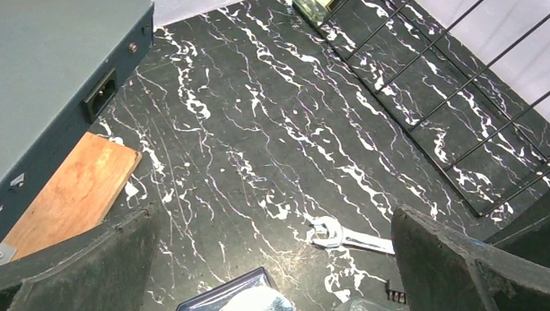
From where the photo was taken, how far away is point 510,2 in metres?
0.697

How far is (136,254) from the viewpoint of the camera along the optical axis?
125 mm

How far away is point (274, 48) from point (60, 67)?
49.3cm

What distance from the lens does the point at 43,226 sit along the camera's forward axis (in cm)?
45.2

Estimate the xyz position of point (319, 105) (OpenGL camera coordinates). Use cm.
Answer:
(7.3, 8.1, -63.0)

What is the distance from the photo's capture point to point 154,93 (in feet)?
1.934

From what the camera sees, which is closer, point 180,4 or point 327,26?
point 180,4

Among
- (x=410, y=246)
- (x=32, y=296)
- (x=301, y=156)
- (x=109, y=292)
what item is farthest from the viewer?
(x=301, y=156)

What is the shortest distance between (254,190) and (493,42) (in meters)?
0.573

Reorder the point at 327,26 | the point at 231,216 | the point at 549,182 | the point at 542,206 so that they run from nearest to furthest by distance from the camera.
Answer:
the point at 542,206
the point at 231,216
the point at 549,182
the point at 327,26

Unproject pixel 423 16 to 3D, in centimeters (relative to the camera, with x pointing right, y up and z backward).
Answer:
(30.6, 28.7, -79.8)

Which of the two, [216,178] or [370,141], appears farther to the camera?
[370,141]

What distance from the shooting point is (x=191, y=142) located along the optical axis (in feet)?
1.828

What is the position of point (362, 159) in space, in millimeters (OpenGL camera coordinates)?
(134, -7, -588)

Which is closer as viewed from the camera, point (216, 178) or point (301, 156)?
point (216, 178)

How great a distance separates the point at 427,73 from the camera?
712 mm

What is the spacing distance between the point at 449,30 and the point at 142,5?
663mm

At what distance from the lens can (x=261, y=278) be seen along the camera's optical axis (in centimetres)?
19.9

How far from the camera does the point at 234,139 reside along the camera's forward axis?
57.1cm

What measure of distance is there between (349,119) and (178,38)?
12.39 inches

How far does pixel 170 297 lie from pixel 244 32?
45.6 centimetres

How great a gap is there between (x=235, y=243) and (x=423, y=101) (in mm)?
413

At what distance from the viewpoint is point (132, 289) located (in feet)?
0.398
